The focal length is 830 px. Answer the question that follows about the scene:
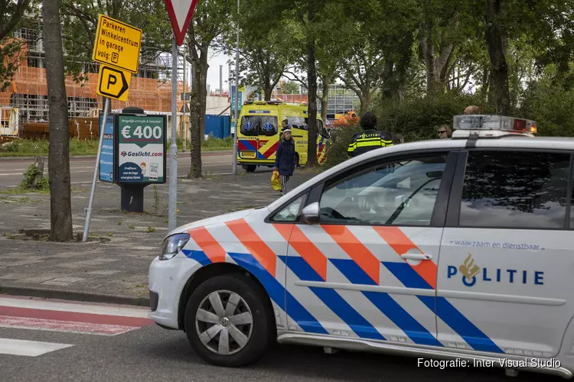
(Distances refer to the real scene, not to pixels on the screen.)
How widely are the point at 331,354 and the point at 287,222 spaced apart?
1.13 metres

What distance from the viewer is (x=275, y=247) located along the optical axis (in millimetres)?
5395

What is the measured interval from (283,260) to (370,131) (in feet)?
16.5

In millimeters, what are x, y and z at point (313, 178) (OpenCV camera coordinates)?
(179, -86, 5641)

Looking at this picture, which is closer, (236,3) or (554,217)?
(554,217)

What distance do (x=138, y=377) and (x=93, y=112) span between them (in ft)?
210

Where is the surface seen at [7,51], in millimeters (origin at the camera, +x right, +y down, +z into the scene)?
(-10530, -5258, 31328)

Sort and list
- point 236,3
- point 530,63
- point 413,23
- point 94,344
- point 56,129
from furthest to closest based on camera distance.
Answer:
point 530,63 > point 236,3 > point 413,23 > point 56,129 > point 94,344

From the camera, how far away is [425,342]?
4938 millimetres

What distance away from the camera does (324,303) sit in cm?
523

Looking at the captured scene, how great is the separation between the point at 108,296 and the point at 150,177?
7.89 m

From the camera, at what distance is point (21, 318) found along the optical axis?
23.9 ft

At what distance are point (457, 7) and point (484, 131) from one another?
12.8m

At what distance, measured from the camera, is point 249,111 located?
33.6 metres

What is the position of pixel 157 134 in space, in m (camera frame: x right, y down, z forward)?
(-2.48, -1.07, 15.90)

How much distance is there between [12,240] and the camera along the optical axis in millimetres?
11859

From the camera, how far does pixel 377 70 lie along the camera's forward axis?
181 ft

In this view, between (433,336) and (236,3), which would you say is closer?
(433,336)

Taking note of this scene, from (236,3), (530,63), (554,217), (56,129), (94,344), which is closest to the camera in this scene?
(554,217)

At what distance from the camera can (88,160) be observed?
3775 centimetres

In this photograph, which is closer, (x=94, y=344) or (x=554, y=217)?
(x=554, y=217)

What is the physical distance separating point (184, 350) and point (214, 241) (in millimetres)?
1031

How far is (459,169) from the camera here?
5098 millimetres
